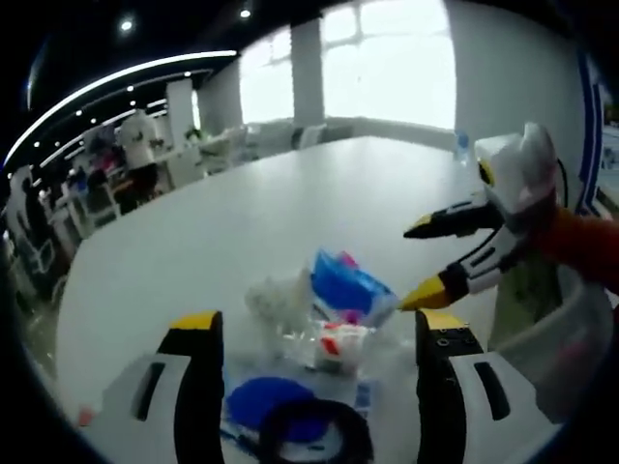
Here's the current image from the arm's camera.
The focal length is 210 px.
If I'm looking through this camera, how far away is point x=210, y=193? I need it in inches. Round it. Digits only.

29

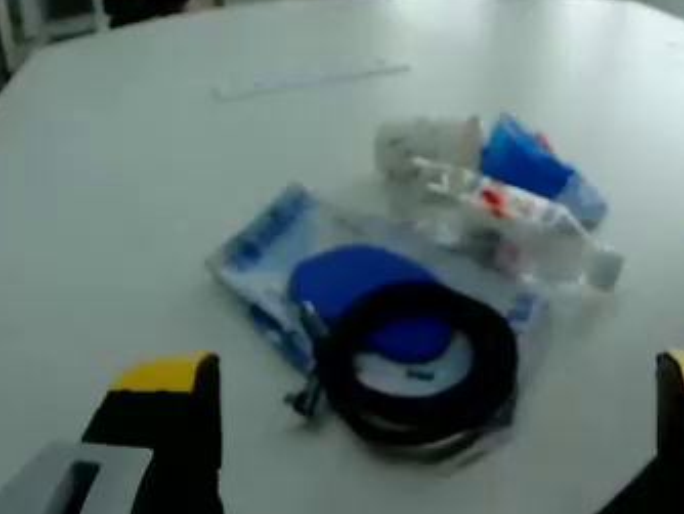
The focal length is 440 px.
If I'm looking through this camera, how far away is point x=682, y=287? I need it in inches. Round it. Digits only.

11

